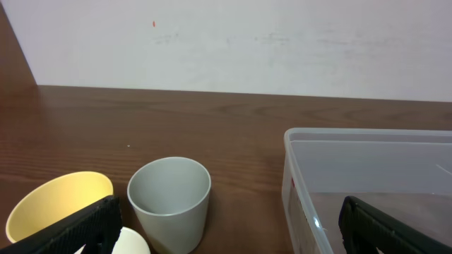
**Question:** Is a small rightward camera yaw a good way to centre the container at pixel (x=383, y=166)?
**Answer:** yes

**Question:** Measuring how far the white cup at pixel (x=168, y=188) is from the yellow cup at pixel (x=68, y=193), with the tape's end hooked on the white cup at pixel (x=168, y=188), which way does the tape run across the photo: right or left?
**Answer:** left

**Question:** Is it untrue that the white cup at pixel (x=168, y=188) is not right of the yellow cup at pixel (x=68, y=193)?
**Answer:** yes

